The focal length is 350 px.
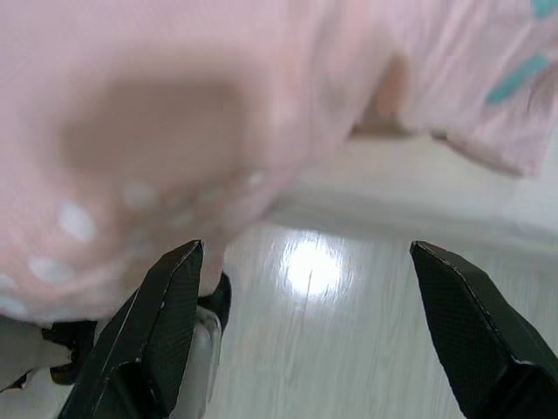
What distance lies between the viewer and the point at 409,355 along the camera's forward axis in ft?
2.087

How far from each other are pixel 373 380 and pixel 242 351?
241 millimetres

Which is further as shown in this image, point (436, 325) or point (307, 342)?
point (307, 342)

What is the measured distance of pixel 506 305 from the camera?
3.07 inches

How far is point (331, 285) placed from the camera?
63.8cm

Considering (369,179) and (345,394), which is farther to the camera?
(345,394)

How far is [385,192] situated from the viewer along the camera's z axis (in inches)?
10.12

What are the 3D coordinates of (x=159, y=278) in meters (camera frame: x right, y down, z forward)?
(-0.030, 0.018, 0.088)

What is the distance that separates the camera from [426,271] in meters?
0.107

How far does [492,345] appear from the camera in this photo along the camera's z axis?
0.234 ft

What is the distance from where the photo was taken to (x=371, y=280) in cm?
63.9

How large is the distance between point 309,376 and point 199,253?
596 millimetres

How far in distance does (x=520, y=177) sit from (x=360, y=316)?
44.6cm

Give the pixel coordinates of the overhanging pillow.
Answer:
(174,130)

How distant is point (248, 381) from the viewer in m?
0.616

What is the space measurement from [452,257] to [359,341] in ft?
1.936

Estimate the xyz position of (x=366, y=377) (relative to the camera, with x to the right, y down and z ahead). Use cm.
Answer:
(15.7, 30.9, 63.3)

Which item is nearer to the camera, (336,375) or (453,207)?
(453,207)
